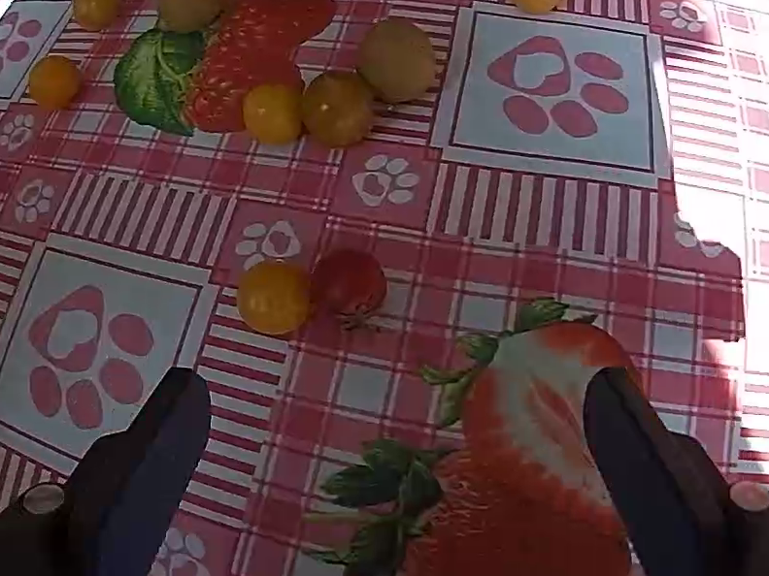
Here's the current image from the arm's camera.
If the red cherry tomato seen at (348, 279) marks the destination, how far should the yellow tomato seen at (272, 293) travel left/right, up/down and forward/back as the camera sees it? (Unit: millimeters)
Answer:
right by 19 mm / up by 3 mm / forward by 2 mm
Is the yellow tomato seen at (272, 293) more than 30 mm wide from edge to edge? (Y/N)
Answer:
N
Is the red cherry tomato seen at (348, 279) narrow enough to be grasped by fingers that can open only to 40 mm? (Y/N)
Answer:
Y
